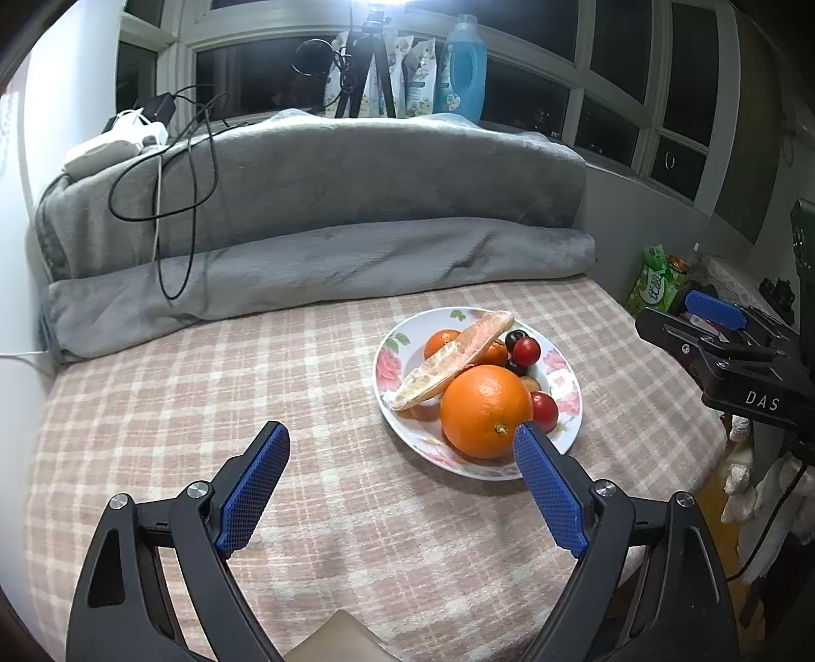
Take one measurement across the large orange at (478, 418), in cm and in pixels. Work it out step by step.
Real size: about 6.0 cm
Opposite edges: (458, 449), (510, 371)
Size in pixels = sqrt((510 - 458)^2 + (449 - 371)^2) = 94 px
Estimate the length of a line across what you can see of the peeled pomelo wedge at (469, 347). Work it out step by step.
Real size: about 11.0 cm
Opposite edges: (391, 409), (512, 314)
Size in pixels = sqrt((512 - 391)^2 + (409 - 314)^2) = 154 px
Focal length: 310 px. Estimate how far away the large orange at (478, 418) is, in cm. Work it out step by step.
Depth = focal length * real size / size in pixels = 310 * 6.0 / 94 = 19.8 cm
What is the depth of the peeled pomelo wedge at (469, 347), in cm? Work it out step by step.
Depth = focal length * real size / size in pixels = 310 * 11.0 / 154 = 22.1 cm
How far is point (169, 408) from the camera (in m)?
0.224
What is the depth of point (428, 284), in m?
0.378
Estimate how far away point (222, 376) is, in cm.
25.9
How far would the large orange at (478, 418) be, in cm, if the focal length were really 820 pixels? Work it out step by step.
Depth = focal length * real size / size in pixels = 820 * 6.0 / 94 = 52.3 cm
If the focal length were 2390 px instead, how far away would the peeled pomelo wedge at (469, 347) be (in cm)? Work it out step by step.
Depth = focal length * real size / size in pixels = 2390 * 11.0 / 154 = 170.7 cm
